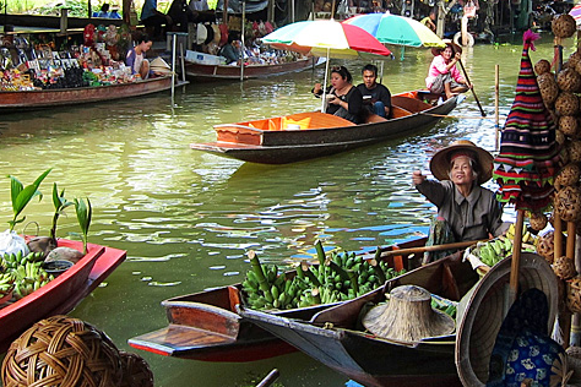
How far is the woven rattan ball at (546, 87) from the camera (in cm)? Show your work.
Edge pixels: (543, 73), (553, 106)
Physical span ~ 14.5 cm
Span in the image = sqrt((553 - 543)**2 + (106 - 73)**2) = 34 px
Focal length ~ 790 px
Depth = focal length * physical span / span in the image = 790 * 14.5 / 34 = 336.9 cm
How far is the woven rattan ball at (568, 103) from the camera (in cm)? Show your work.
Edge pixels: (554, 104), (579, 104)
Physical span ~ 10.3 cm
Span in the image = 579 - 554 = 25 px
Depth = focal length * physical span / span in the image = 790 * 10.3 / 25 = 325.5 cm
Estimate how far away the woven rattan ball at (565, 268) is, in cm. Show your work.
Edge pixels: (552, 268), (575, 268)
Physical span ~ 10.2 cm
Span in the image = 575 - 552 = 23 px
Depth = focal length * physical span / span in the image = 790 * 10.2 / 23 = 350.3 cm
